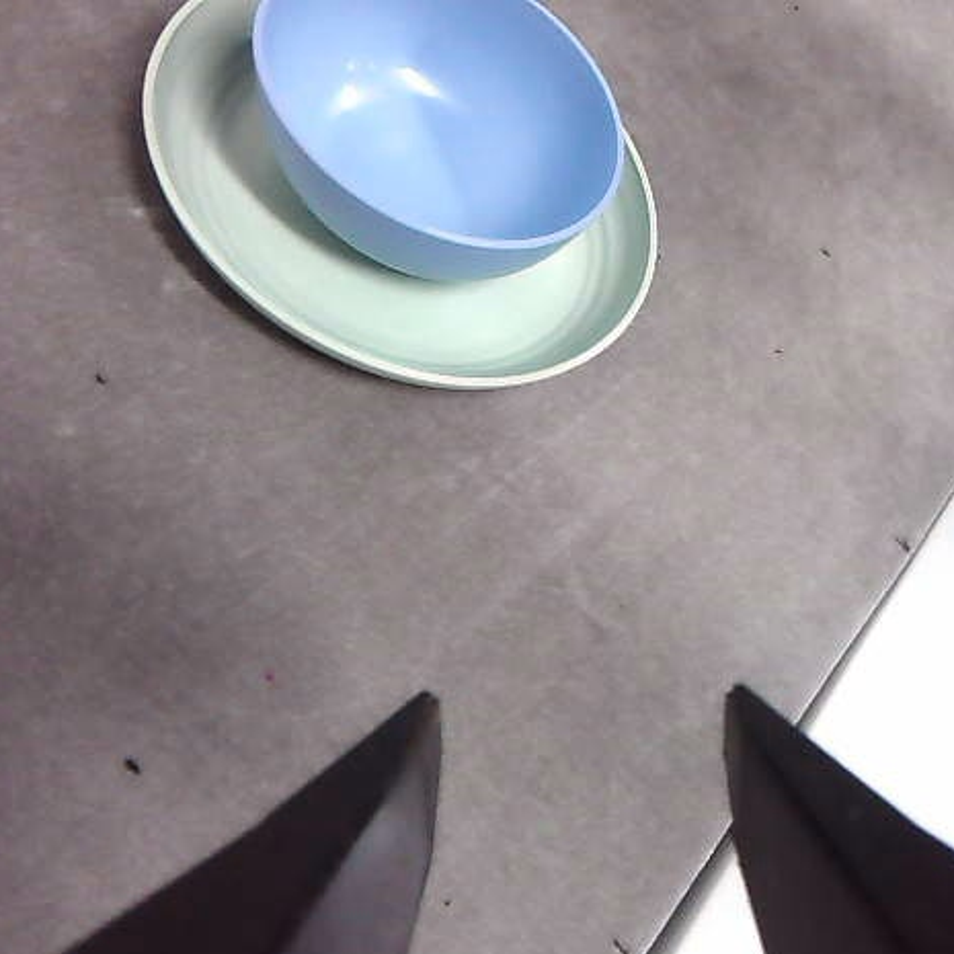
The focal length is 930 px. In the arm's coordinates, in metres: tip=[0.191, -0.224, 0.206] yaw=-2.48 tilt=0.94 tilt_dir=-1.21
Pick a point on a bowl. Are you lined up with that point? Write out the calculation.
Bowl: pixel (442, 126)
Where the gripper would land, going straight down: (354, 892)
Offset right in the picture: about -0.004 m
Offset up in the picture: about 0.300 m
Picture right, in the arm's axes = (cos(yaw), sin(yaw)) = (cos(-2.48), sin(-2.48)) = (-0.789, -0.614)
Picture up, in the arm's axes = (-sin(yaw), cos(yaw)) = (0.614, -0.789)
Move = offset right * picture right + offset up * picture up = -0.004 * (-0.789, -0.614) + 0.300 * (0.614, -0.789) = (0.187, -0.234) m
Goal = tip + move = (0.191, -0.224) + (0.187, -0.234) = (0.378, -0.458) m
Length of the move = sqrt(0.187^2 + (-0.234)^2) = 0.300 m
Lined up (within 0.02 m)? 0.300 >= 0.02, so no
